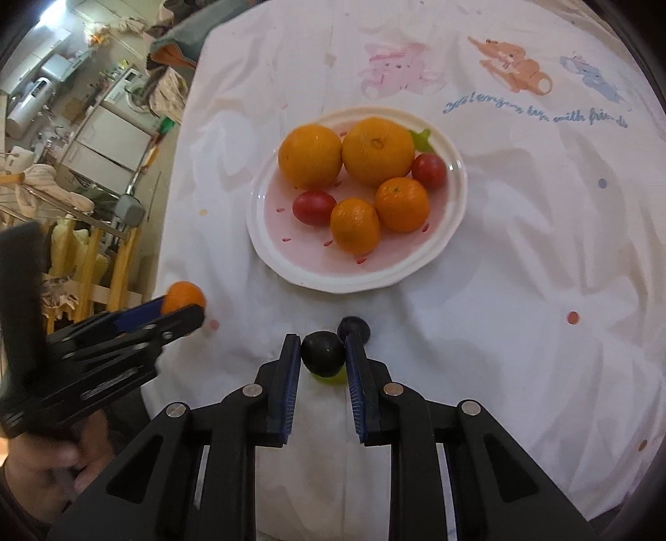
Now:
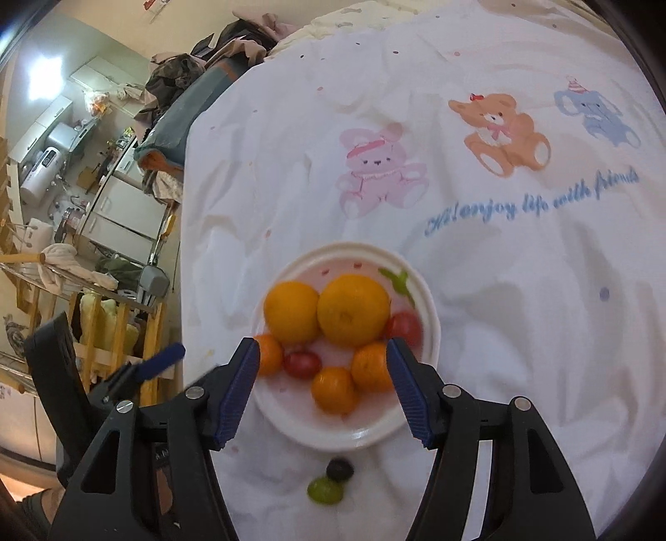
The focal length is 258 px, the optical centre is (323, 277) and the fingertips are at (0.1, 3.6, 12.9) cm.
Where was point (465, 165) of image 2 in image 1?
[479, 74]
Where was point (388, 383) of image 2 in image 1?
[421, 211]
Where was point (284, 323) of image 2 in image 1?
[304, 160]
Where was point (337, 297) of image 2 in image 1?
[368, 125]
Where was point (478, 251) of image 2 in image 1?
[493, 125]
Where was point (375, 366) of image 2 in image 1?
[406, 190]
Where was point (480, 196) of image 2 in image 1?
[492, 94]
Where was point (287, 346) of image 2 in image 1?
[301, 188]
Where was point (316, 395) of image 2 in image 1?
[334, 226]
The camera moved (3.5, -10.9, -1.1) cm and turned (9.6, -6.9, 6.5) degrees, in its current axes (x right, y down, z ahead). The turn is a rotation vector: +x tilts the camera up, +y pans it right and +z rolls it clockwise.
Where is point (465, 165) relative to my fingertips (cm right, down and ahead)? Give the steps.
Same point in image 1: (479, 74)
Lens distortion: too large to triangulate
Estimated depth ≈ 20.7 cm
Right of the camera ≈ 13.9 cm
Down from the camera ≈ -11.0 cm
Offset = (right, down, depth) - fingertips = (13.9, -11.0, 20.7) - (0.1, 3.6, 12.9) = (13.8, -14.6, 7.8) cm
If I closed now, would that point be between the fingertips? no
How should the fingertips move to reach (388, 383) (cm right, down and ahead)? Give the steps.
Same point in image 1: (421, 211)
Lens distortion: too large to triangulate
Estimated depth ≈ 18.4 cm
Right of the camera ≈ 5.1 cm
Down from the camera ≈ 8.3 cm
Offset = (right, down, depth) - fingertips = (5.1, 8.3, 18.4) - (0.1, 3.6, 12.9) = (5.0, 4.7, 5.5) cm
If I closed now, would that point be between the fingertips? no
